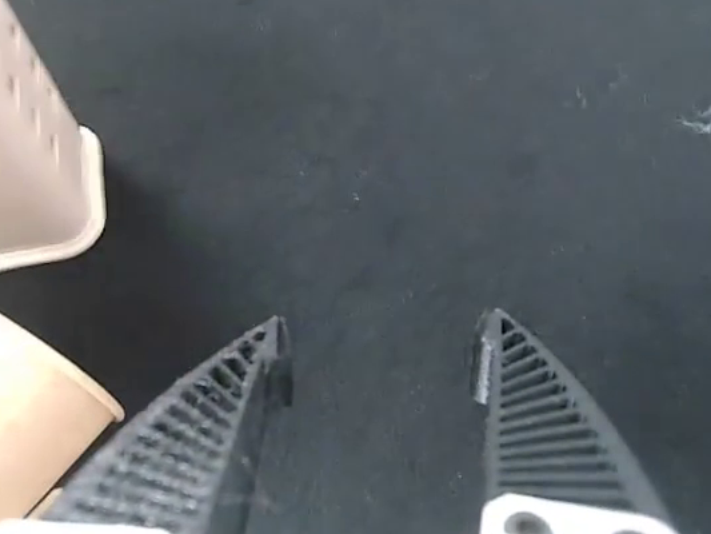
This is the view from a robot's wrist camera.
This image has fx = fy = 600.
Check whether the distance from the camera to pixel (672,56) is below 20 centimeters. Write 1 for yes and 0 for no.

0

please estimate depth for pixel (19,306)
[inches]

9.7 inches

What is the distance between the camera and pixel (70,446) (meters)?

0.195 meters

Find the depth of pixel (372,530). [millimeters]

209 millimeters

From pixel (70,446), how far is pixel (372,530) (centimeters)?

10.4 centimeters

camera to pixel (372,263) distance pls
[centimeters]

25.2 centimeters

